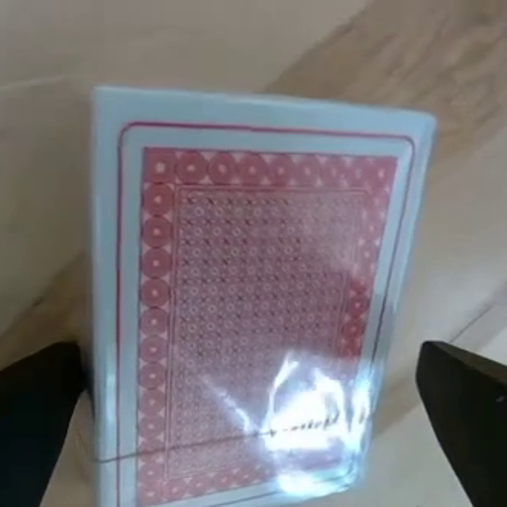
- In this wrist-cam shot, should you move up or down to point straight at the pink-backed card pack at [251, 291]? Answer in a sentence.
- It has to go up to point at the pink-backed card pack at [251, 291].
